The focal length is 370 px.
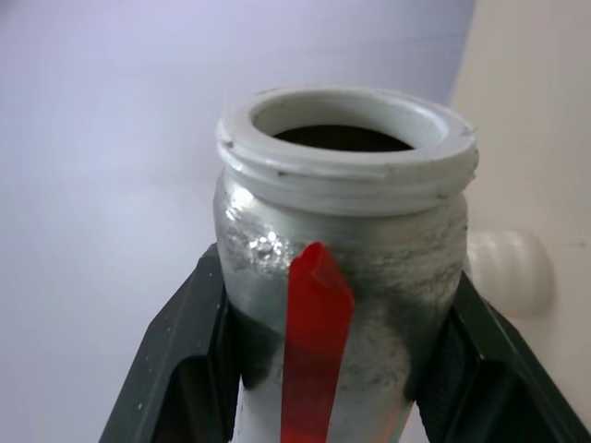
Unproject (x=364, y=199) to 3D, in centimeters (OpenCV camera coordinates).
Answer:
(1.0, -0.3, 5.2)

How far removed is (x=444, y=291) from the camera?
0.060 meters

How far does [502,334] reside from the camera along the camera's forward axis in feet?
0.202

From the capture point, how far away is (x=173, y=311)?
65mm

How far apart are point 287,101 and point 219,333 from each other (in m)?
0.043

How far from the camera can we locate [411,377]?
0.067m

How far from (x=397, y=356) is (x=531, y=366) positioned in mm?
21

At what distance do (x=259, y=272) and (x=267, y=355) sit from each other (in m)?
0.017

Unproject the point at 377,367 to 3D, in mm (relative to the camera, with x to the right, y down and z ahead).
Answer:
(14, 25, 62)

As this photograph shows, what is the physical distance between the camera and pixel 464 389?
6.1 cm

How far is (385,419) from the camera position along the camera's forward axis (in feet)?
0.235

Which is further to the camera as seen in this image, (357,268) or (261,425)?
(261,425)

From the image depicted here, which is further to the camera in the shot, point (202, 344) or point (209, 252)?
point (209, 252)

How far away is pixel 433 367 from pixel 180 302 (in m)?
0.050

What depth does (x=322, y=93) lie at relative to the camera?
68 millimetres

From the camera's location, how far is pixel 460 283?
7.2 centimetres

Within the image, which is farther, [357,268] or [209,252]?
[209,252]

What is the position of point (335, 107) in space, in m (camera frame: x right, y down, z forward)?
(0.007, -0.021, 0.069)

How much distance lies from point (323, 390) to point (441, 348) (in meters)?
0.023

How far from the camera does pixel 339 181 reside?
0.051 m

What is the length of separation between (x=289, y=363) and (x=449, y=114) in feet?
0.171
